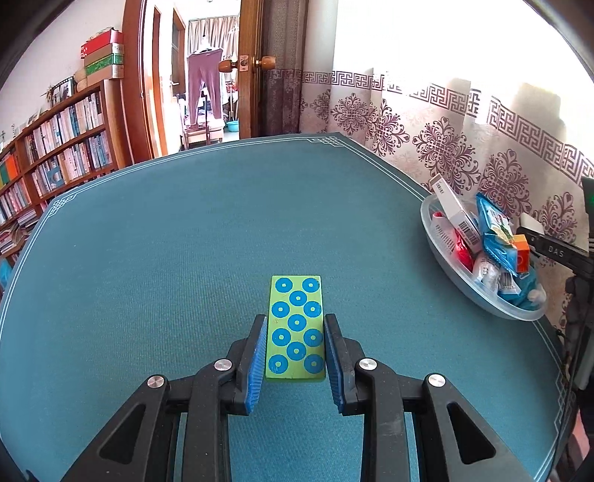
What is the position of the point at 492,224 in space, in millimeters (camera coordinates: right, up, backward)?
(203, 23, -176)

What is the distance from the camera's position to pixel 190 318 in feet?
0.54

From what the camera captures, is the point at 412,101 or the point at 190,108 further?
the point at 190,108

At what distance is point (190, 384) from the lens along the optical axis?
0.07m

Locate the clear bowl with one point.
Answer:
[464,286]

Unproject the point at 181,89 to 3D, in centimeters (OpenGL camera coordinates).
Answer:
(-145.7, 198.6, -221.2)

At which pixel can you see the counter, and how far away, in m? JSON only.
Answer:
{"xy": [147, 260], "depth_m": 0.207}

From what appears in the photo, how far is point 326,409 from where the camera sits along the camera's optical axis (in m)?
0.12

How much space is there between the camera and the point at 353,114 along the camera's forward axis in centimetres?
64.6

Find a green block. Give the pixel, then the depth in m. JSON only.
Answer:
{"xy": [296, 327], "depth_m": 0.111}

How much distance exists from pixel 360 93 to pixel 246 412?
77.9 centimetres

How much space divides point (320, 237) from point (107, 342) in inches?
9.36

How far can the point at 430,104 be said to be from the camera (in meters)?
0.37

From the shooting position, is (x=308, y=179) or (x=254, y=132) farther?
(x=254, y=132)

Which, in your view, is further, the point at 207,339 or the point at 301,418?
the point at 207,339

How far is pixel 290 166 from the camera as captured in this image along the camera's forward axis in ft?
1.25

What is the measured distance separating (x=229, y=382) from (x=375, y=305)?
148 mm

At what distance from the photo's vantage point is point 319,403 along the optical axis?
123mm

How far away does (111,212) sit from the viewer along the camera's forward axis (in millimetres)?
269

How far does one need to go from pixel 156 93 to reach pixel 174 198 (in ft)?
7.69
